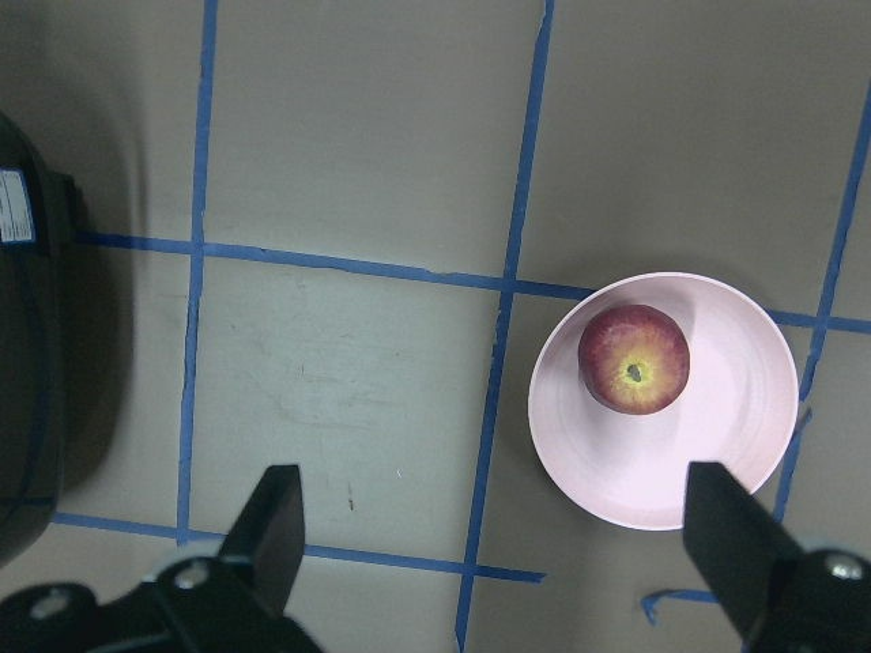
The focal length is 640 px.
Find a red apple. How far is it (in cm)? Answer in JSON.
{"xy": [633, 353], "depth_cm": 42.2}
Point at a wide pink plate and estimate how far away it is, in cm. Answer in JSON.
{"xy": [618, 465], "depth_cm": 50.2}
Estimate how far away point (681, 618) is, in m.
0.53
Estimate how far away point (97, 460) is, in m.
0.52
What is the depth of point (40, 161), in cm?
42.7
